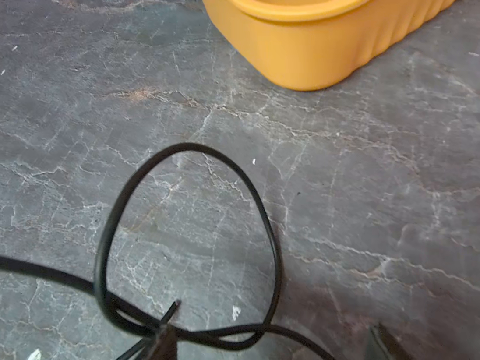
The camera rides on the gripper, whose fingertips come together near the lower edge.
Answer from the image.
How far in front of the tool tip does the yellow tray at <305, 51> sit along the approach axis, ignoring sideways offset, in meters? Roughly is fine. About 0.11 meters, forward only.
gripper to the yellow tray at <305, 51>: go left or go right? The answer is right.
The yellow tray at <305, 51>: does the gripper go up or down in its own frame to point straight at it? Go up.
